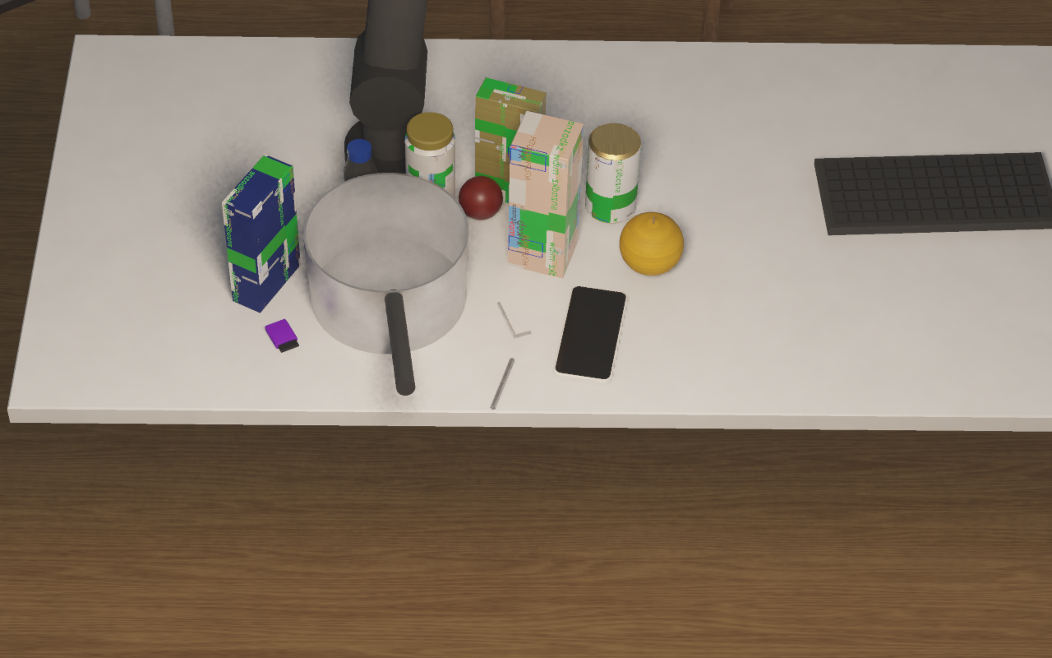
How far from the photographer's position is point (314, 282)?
285.2 centimetres

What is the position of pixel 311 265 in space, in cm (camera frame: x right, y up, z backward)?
(-25.7, 7.6, -283.1)

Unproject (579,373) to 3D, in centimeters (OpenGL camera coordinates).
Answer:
(6.4, -5.3, -285.3)

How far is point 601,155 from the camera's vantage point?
2943mm

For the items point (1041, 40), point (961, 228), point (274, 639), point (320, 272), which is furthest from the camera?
point (1041, 40)

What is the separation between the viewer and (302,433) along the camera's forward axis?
387.3 cm

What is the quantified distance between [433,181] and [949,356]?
67.3 centimetres

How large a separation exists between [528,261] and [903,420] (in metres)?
0.507

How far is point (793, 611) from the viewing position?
365.9cm

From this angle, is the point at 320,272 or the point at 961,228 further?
the point at 961,228

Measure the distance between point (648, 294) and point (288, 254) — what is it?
451mm

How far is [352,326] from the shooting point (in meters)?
2.849

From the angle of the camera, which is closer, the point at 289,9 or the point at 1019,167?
the point at 1019,167

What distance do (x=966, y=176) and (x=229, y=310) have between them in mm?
969

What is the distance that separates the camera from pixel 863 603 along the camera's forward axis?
367.1 centimetres

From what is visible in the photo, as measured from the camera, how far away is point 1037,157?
3105mm

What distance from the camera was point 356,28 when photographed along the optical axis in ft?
14.859
